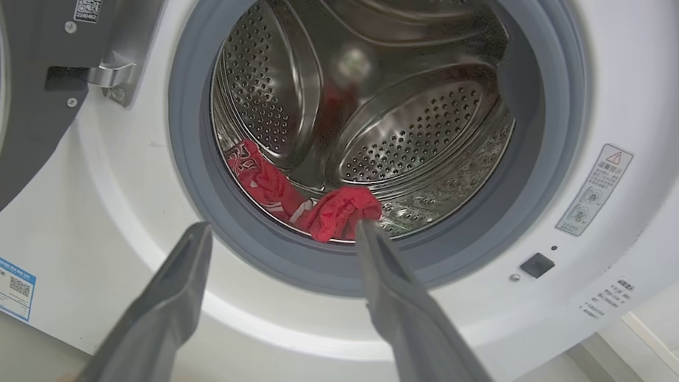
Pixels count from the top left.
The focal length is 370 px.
Comparing the spot at (632, 360) with the spot at (53, 363), the object at greater depth is the spot at (632, 360).
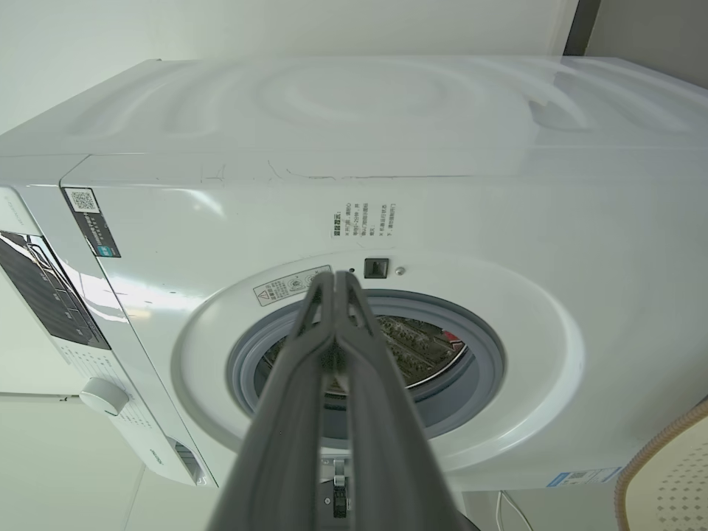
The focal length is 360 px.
Comparing the spot at (121, 34) with the spot at (321, 164), the object at greater depth is the spot at (121, 34).
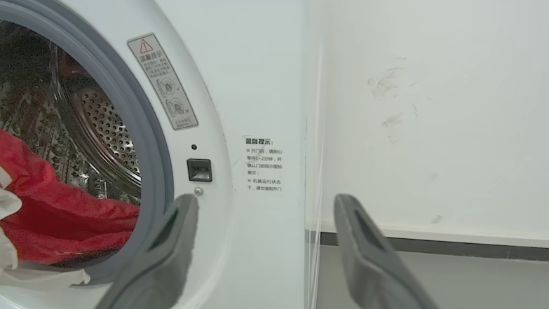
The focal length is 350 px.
Comparing the spot at (163, 116) with the spot at (16, 73), the object at greater depth is the spot at (16, 73).
